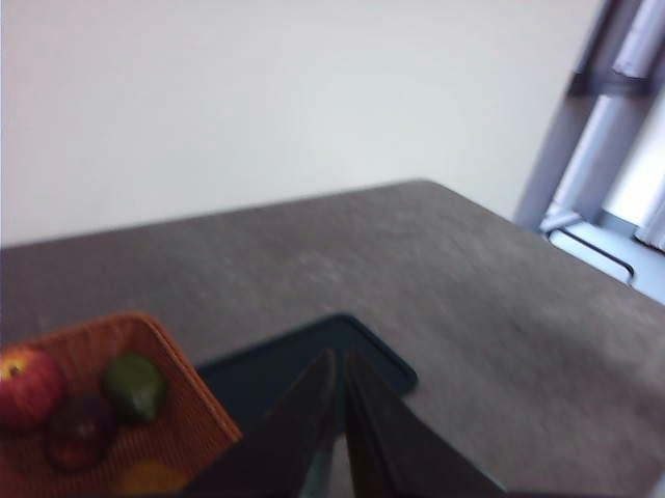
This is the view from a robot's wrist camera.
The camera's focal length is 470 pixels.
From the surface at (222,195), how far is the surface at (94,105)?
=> Around 28.1 cm
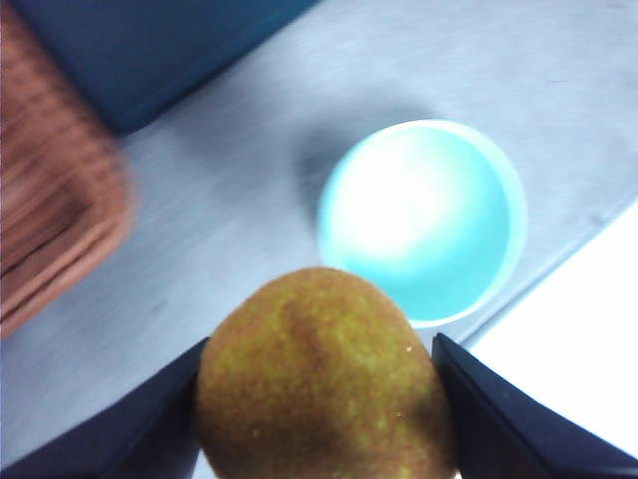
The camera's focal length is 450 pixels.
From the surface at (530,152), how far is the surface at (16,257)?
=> Around 35.3 cm
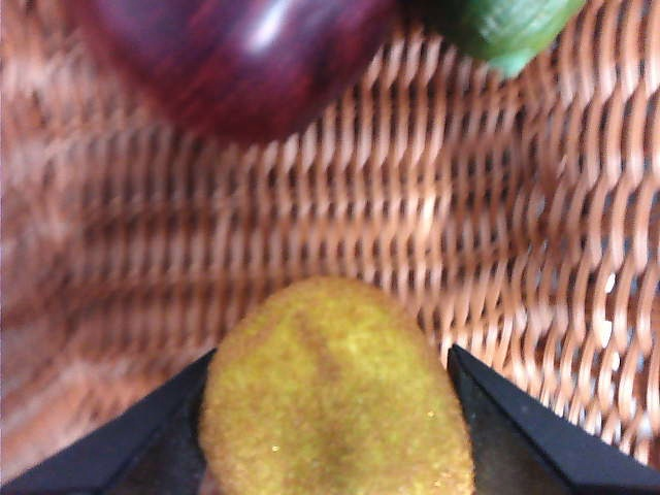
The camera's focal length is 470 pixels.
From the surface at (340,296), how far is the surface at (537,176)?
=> Around 7.3 cm
